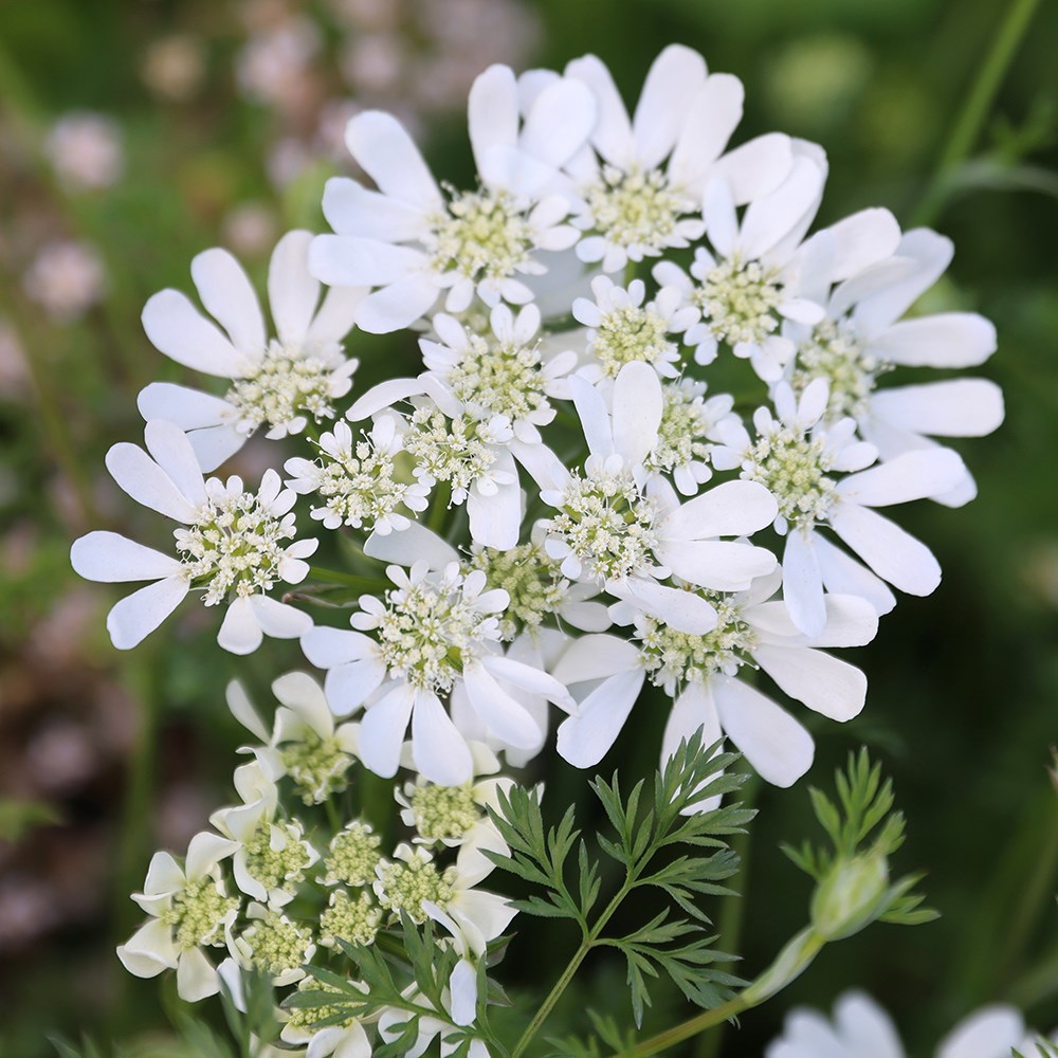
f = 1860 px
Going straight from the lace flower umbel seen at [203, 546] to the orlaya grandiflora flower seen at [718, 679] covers 43 mm.
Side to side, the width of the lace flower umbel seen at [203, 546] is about 20 mm.
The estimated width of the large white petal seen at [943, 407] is 5 mm.
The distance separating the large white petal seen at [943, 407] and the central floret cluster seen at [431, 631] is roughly 53 mm.
